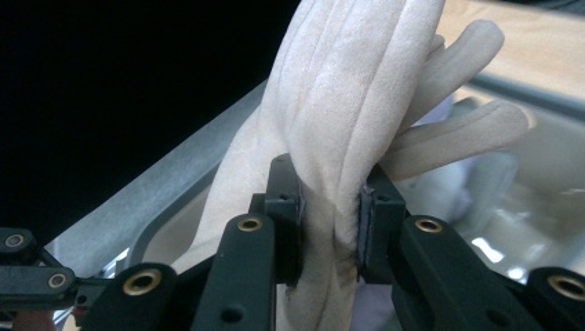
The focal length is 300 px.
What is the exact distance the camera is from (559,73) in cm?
27.0

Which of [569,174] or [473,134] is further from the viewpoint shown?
[569,174]

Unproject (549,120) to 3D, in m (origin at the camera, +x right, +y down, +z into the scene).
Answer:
(0.150, -0.026, 0.173)

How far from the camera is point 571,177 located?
7.61 inches

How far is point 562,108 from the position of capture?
165 mm

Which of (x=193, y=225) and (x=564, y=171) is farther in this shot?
(x=193, y=225)

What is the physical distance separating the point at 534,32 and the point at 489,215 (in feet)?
0.709

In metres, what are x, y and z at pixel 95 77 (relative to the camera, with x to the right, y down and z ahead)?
(-0.278, -0.124, 0.422)

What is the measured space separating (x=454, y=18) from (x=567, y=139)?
0.812ft

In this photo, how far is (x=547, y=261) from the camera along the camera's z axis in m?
0.199

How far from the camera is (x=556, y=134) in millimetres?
176

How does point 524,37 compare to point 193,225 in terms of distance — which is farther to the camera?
point 524,37

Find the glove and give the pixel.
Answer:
(359, 88)

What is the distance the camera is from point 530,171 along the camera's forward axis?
0.208 meters

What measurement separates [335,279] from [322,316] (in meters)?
0.011

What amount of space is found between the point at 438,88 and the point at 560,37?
0.298 metres

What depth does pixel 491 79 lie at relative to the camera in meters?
0.192

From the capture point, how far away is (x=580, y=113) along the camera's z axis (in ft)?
0.525
